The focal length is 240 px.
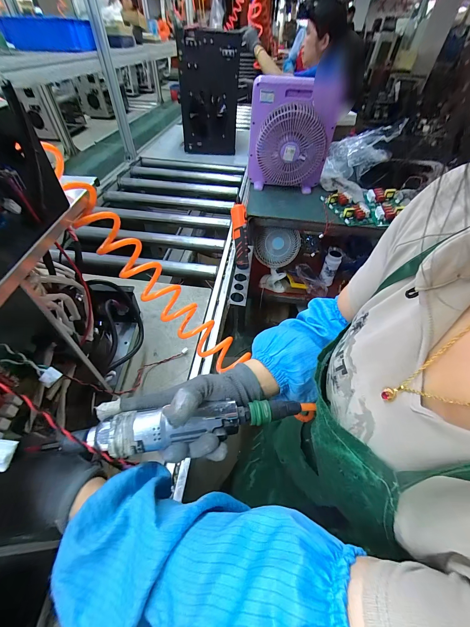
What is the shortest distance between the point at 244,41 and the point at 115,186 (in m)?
1.054

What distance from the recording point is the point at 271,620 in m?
0.147

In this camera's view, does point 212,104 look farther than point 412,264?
Yes

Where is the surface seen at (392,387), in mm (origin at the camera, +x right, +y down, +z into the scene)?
(134, 63, 208)

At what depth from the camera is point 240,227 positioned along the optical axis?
0.753m

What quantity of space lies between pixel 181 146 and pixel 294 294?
1.034 meters

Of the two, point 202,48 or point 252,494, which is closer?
point 252,494

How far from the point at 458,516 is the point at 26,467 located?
1.166 feet

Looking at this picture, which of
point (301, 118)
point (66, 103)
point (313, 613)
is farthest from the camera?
point (66, 103)

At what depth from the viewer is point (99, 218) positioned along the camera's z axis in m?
0.331

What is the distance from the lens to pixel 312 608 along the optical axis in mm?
143

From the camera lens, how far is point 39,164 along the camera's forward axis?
0.277 m

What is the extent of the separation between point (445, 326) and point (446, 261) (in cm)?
4.8

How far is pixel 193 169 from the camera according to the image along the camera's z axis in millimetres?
1242

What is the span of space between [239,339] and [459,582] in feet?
4.389

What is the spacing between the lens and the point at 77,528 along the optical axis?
0.205 metres

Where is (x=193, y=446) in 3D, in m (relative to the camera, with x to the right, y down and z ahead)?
(-0.044, 0.141, 0.259)

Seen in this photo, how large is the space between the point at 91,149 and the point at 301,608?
5.588 ft

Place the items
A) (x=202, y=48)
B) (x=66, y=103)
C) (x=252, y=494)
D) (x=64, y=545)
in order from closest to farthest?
(x=64, y=545) → (x=252, y=494) → (x=202, y=48) → (x=66, y=103)

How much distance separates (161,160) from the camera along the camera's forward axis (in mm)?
1273

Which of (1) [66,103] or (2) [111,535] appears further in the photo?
(1) [66,103]

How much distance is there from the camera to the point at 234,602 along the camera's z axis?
0.163m

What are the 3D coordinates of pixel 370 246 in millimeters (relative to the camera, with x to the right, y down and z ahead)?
(756, -374, 1366)
